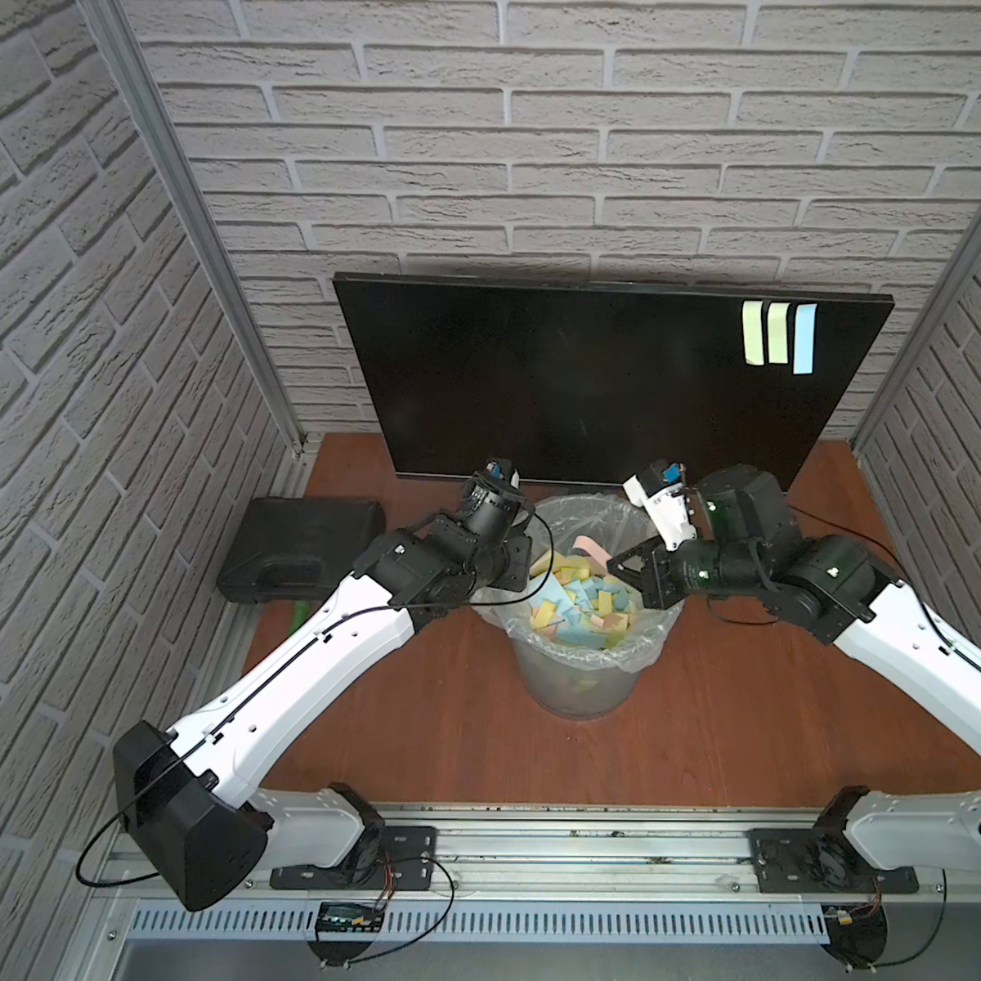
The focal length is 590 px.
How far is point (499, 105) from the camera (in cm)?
79.0
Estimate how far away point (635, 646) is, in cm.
65.7
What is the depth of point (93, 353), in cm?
70.4
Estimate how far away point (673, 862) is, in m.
0.770
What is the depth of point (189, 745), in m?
0.407
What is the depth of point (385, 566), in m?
0.507
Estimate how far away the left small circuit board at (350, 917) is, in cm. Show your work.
Real span ≈ 8.9 cm
Endpoints: (315, 917), (385, 917)
Span in pixels = 385 - 315 = 70 px
Depth = focal length × real span / span in pixels = 590 × 8.9 / 70 = 75.0 cm
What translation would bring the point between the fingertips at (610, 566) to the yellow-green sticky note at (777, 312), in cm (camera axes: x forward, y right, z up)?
-5.0, 17.9, 28.6
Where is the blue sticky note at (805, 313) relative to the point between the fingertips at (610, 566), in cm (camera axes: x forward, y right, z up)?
-5.6, 20.7, 28.3
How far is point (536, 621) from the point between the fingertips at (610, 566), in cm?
17.7
